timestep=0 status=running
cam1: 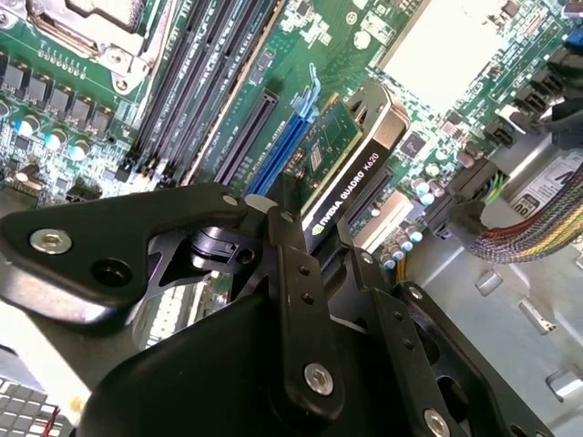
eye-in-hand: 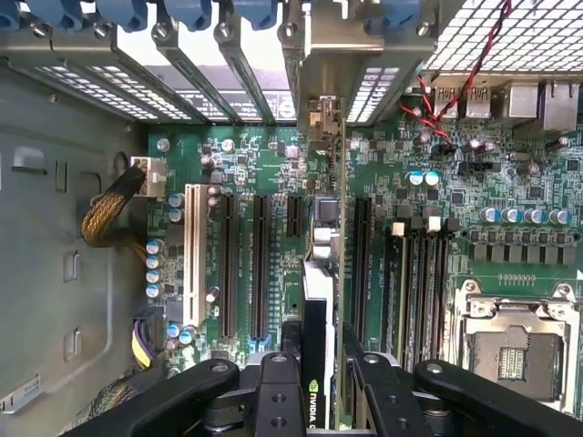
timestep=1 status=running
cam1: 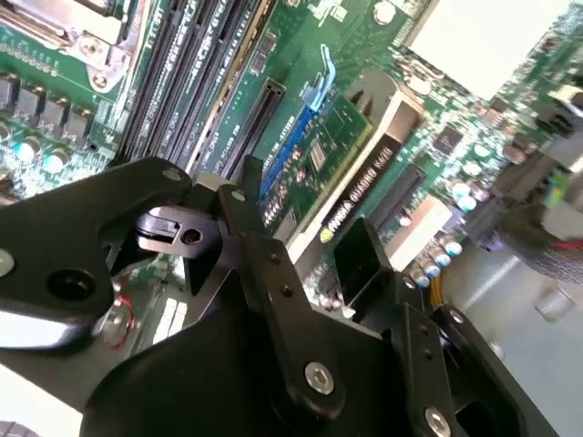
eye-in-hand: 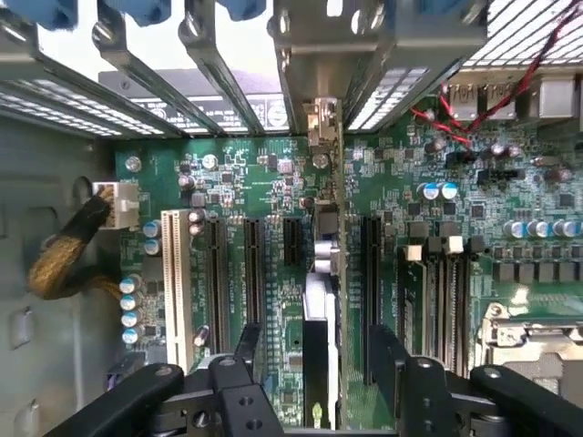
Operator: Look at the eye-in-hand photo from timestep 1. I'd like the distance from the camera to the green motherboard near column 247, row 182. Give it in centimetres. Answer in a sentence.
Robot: By my estimate, the green motherboard near column 247, row 182 is 19.0 cm from the camera.
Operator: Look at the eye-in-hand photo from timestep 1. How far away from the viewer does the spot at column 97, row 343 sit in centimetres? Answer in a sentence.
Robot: The camera is separated from the spot at column 97, row 343 by 18.3 cm.
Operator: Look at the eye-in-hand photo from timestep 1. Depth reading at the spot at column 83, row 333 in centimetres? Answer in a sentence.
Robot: The spot at column 83, row 333 sits 17.3 cm from the camera.
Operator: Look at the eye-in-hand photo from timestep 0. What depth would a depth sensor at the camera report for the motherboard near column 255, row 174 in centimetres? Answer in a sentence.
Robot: The distance between the lens and the motherboard near column 255, row 174 is 22.2 cm.
